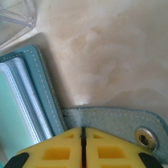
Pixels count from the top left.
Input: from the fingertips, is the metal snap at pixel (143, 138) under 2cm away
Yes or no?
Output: No
